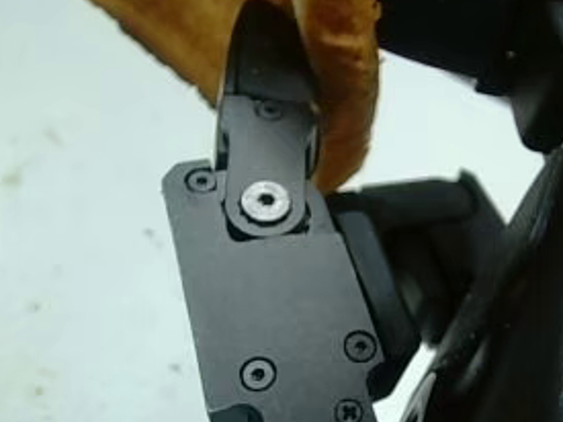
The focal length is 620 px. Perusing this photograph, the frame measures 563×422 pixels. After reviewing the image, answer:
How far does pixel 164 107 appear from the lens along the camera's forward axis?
35.3 cm

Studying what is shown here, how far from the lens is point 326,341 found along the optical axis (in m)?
0.071

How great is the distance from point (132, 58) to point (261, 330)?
0.320m

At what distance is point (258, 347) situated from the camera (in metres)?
0.072

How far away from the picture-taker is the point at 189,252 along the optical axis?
0.253 feet

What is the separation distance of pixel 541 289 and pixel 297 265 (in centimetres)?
2.9

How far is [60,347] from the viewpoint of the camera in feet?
0.851

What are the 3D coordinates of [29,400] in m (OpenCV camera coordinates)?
(-0.090, 0.070, 0.244)

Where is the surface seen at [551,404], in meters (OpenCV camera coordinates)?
(0.024, 0.018, 0.052)

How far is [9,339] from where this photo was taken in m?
0.255

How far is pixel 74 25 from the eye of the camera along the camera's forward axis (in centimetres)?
36.7

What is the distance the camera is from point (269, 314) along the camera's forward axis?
0.240 ft

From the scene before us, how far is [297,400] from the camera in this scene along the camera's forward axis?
0.069 meters

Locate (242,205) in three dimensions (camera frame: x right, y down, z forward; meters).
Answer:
(-0.005, -0.001, 0.079)

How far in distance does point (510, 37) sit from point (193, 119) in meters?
0.267

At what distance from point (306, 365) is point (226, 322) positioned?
0.010m
